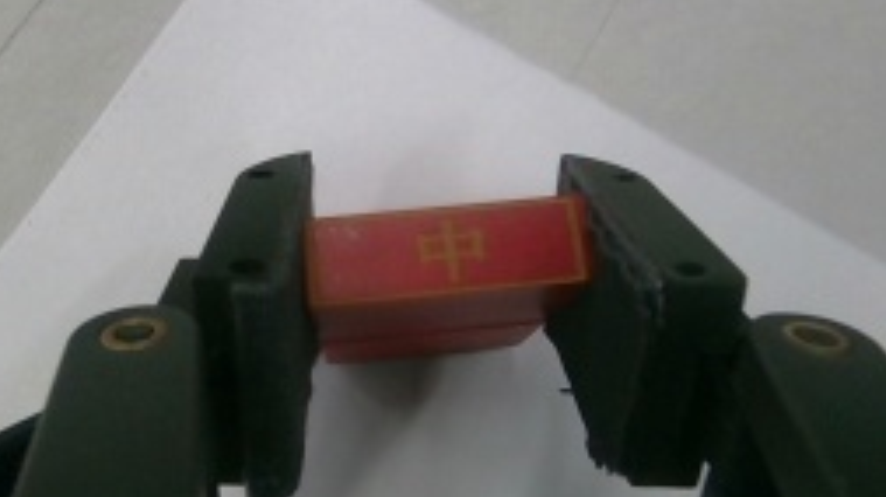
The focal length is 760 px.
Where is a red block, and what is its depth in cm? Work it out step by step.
Pixel: (446, 246)
Opposite edges: (310, 292), (589, 267)
Size in the image = sqrt((589 - 310)^2 + (292 - 267)^2) = 280 px
True size: about 3.6 cm
Depth = focal length * true size / size in the image = 760 * 3.6 / 280 = 9.8 cm
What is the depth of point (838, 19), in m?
0.147
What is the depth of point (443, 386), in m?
0.127
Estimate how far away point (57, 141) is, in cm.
13.3
